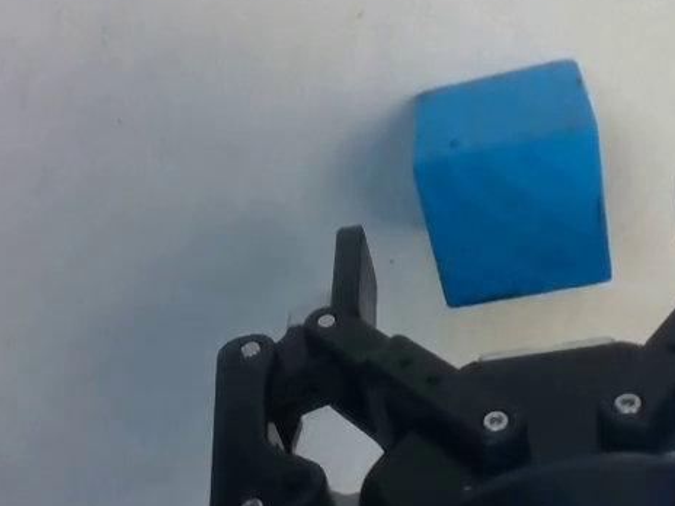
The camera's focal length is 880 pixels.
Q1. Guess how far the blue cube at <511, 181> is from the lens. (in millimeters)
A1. roughly 236 millimeters

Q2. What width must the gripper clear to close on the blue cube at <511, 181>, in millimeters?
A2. roughly 48 millimeters

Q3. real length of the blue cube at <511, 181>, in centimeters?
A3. roughly 6.8 centimeters

